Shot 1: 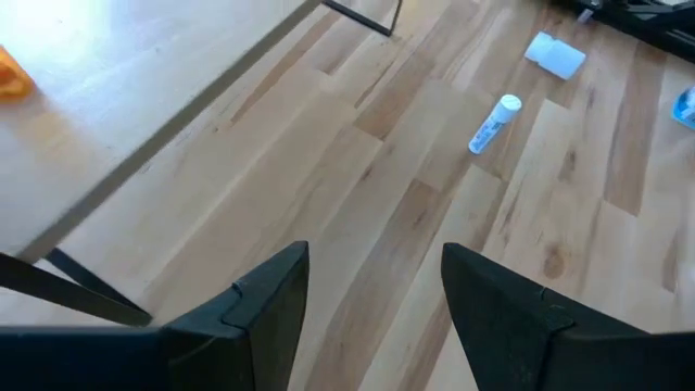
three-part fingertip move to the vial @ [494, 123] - right: 12cm / up: 1cm / forward: 24cm
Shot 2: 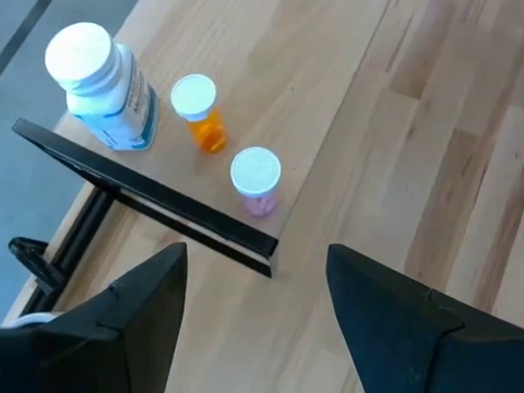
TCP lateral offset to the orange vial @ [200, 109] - left: 3cm
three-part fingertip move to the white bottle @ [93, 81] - left: 9cm / up: 5cm / forward: 11cm
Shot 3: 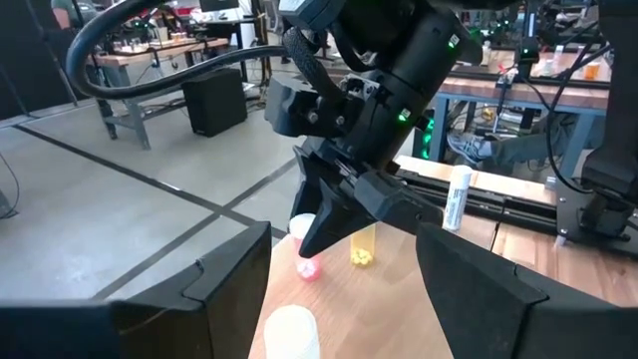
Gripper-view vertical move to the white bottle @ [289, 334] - down
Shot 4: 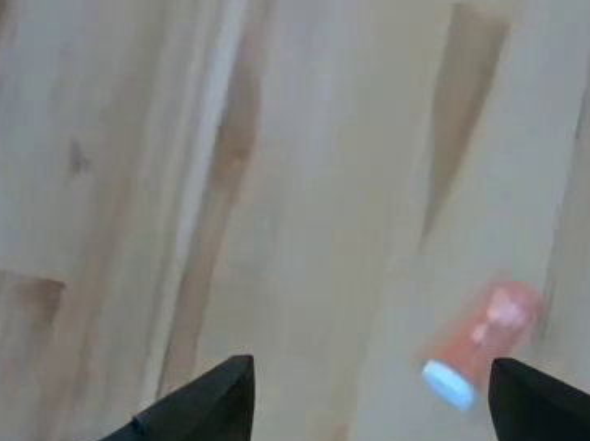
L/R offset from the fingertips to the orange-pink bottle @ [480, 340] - right: 6cm
